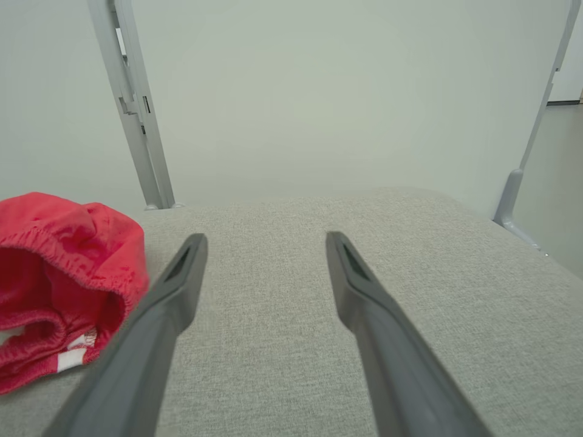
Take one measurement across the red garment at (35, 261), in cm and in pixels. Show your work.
Real size ≈ 14.3 cm
Opposite edges: (16, 197), (67, 368)
Size in pixels = √((67 − 16)² + (368 − 197)²) = 178 px
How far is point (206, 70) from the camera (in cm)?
63.4
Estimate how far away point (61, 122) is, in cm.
66.7
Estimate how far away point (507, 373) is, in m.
0.199
